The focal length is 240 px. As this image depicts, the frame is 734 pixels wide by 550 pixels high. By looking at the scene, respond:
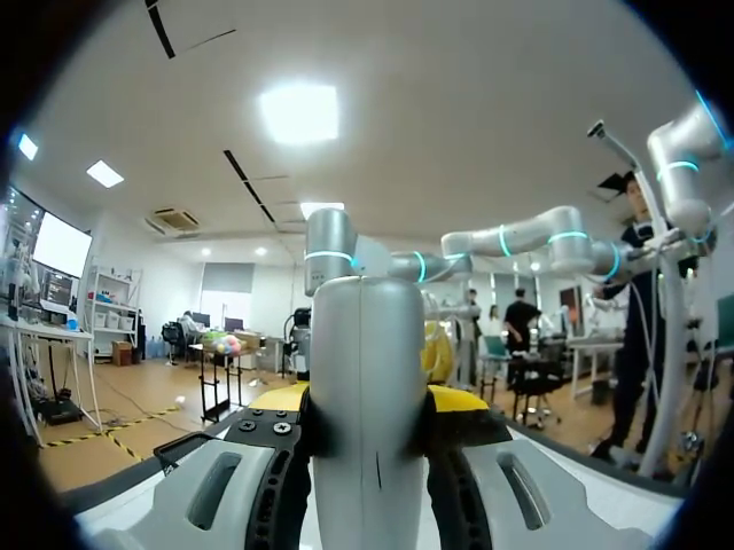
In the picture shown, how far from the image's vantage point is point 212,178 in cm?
224.7

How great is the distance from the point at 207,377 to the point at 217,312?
2.027 metres

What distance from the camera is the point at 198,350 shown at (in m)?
1.705

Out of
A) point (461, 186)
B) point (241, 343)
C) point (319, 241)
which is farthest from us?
point (461, 186)

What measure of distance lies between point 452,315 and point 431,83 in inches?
73.38

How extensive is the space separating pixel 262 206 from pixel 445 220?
106.46 inches

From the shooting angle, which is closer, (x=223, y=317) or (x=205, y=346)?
(x=205, y=346)

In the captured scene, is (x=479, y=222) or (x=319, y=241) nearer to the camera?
(x=319, y=241)

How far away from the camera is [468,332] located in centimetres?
207.5

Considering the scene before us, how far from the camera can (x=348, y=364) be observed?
0.080 m

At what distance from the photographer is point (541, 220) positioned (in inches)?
21.58

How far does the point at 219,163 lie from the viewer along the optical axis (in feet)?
6.636

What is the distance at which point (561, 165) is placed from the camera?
6.045 feet

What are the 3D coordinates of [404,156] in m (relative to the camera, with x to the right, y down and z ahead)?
(0.313, -1.275, 2.182)

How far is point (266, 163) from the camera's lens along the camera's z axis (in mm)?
2177

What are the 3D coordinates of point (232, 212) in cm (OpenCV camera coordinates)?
(-213.6, -108.3, 313.6)

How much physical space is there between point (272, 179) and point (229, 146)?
2.392ft
